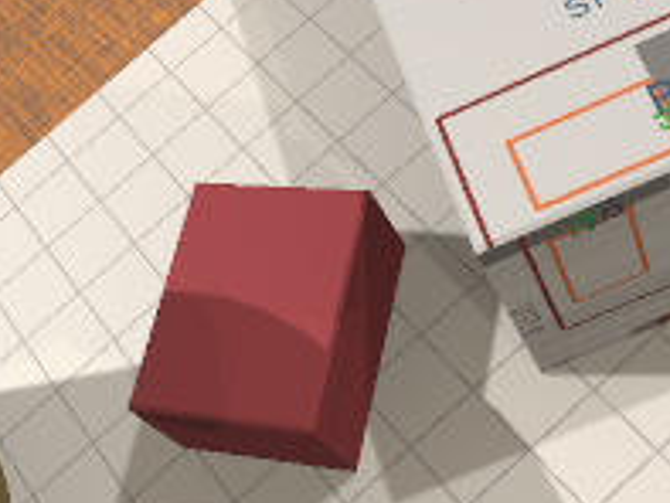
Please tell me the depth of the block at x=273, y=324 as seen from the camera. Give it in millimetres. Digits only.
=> 225
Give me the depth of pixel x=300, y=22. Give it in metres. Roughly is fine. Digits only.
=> 0.29
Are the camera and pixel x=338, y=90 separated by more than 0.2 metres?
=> Yes.
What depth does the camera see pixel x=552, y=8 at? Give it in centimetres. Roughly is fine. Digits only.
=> 20
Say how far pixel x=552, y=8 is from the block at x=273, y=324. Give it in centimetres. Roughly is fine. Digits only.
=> 7
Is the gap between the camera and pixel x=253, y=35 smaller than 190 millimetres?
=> No.
